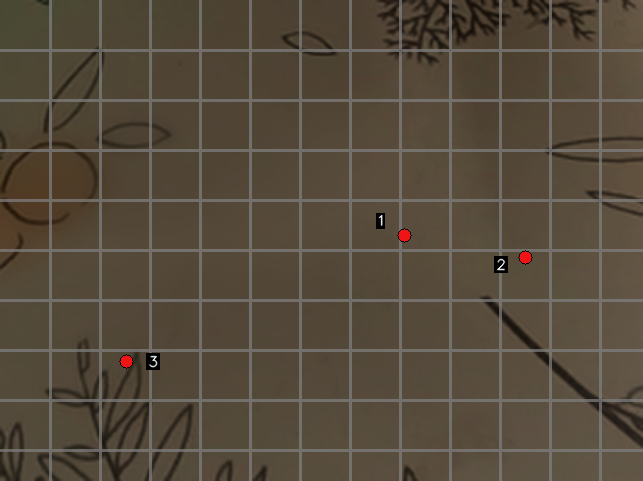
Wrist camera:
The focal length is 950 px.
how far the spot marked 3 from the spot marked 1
1.0 inches
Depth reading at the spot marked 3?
3.0 inches
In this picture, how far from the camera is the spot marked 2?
3.1 inches
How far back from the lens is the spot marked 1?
3.2 inches
